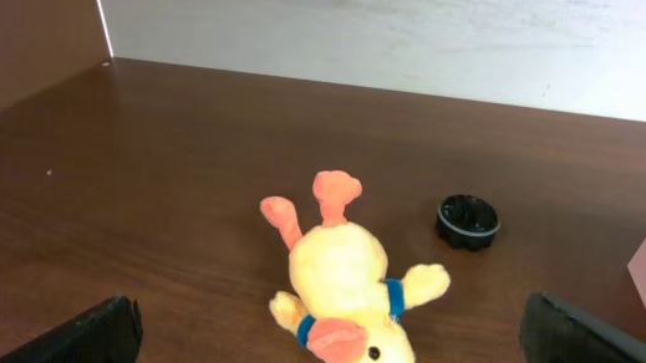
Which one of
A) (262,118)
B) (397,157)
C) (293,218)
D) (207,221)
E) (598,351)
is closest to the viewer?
(598,351)

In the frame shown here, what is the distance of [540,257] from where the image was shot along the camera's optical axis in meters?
0.338

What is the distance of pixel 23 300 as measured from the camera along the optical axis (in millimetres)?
299

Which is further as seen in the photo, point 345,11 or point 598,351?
point 345,11

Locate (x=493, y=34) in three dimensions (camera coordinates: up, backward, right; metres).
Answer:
(0.201, -0.536, 0.232)

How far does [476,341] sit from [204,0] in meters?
0.589

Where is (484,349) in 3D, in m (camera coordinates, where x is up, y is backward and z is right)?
(-0.114, -0.270, 0.109)

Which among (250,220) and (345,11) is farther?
(345,11)

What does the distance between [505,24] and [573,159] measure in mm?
201

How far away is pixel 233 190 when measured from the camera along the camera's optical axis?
407 millimetres

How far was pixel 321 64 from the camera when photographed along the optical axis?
0.623 m

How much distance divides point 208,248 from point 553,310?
299 mm

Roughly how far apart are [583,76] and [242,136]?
0.465 m

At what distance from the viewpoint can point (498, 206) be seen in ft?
1.289

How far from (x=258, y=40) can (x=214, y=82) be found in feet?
0.311

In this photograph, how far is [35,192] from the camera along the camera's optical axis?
402 mm

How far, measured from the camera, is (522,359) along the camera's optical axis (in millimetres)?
264

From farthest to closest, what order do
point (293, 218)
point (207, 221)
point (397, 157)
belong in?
1. point (397, 157)
2. point (207, 221)
3. point (293, 218)

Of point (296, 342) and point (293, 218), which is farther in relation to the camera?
point (293, 218)

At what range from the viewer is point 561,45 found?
0.521 m

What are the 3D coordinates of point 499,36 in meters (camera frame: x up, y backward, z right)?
(0.197, -0.536, 0.240)

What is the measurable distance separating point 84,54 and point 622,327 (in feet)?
2.542

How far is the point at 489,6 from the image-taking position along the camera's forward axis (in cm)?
51.9
